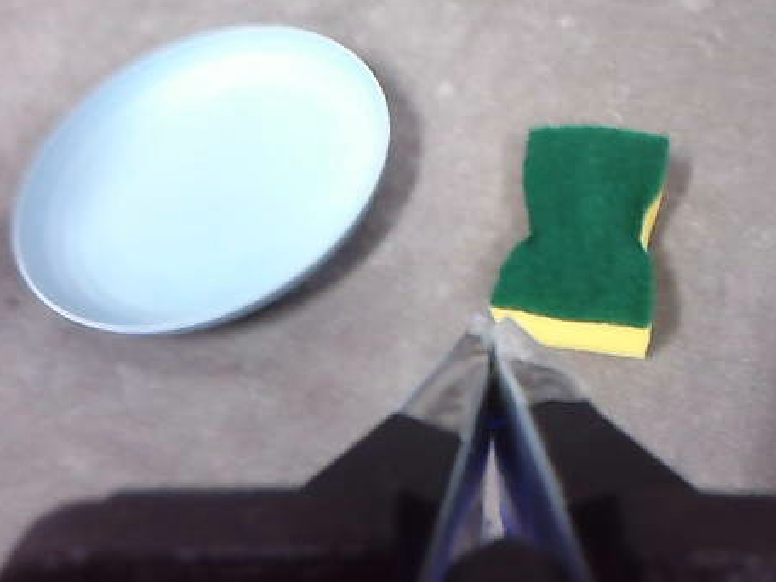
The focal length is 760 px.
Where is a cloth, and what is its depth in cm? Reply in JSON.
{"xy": [584, 235], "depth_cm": 32.6}
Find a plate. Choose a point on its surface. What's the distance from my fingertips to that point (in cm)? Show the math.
Where the fingertips would meet: pixel (492, 343), depth ~ 13.4 cm
Plate: pixel (198, 176), depth ~ 42.0 cm
Forward = object depth - fingertip depth = 42.0 - 13.4 = 28.6 cm
Right of the fingertips ~ -16.1 cm
Down from the fingertips ~ -3.6 cm
Distance = sqrt(forward**2 + right**2 + down**2) = sqrt(28.6**2 + (-16.1)**2 + (-3.6)**2) = 33.0 cm
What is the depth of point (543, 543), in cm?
8.5
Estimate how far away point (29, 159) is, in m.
0.458
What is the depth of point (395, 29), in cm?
47.6
